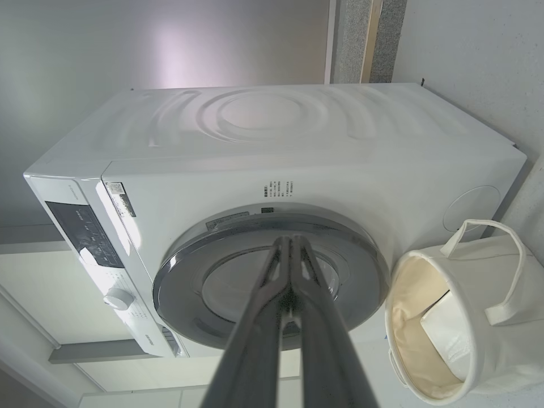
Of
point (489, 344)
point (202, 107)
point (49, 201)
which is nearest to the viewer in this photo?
point (489, 344)

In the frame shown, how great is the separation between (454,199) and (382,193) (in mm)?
142

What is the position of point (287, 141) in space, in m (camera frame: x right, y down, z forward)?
(0.025, -0.101, 0.449)

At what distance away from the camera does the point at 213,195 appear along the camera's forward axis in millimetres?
425

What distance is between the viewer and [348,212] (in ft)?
1.501

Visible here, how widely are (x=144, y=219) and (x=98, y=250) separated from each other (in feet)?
0.391

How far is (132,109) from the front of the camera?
548 millimetres

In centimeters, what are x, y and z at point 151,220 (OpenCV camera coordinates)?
(-18.8, 2.6, 44.8)

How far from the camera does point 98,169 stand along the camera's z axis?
409 mm

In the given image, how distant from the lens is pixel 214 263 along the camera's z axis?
471mm

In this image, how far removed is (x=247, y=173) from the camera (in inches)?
16.29

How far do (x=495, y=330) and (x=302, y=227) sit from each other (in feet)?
0.968

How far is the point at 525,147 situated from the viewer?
46.8cm

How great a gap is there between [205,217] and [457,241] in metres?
0.395

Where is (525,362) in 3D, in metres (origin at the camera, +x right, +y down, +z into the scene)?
(0.343, 0.216, 0.340)

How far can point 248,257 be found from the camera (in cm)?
48.7

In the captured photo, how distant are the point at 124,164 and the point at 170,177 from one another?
74 mm

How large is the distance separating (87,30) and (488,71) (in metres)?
1.114

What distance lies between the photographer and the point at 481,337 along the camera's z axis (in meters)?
0.338

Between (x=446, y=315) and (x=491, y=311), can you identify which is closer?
(x=491, y=311)

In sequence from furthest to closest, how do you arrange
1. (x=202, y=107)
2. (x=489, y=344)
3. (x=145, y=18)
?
1. (x=145, y=18)
2. (x=202, y=107)
3. (x=489, y=344)

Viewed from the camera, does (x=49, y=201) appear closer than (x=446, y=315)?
Yes

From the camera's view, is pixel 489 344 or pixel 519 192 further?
pixel 519 192
